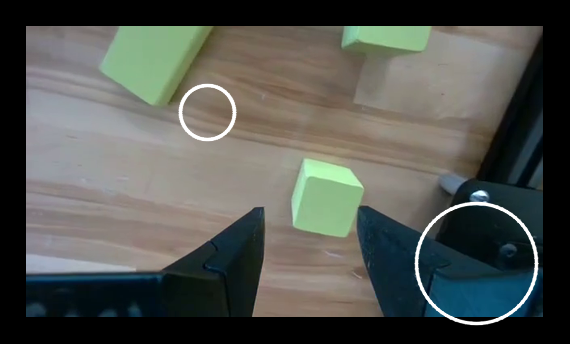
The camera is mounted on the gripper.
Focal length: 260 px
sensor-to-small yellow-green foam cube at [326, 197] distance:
0.132 m
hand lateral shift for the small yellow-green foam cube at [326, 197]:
right by 0.008 m
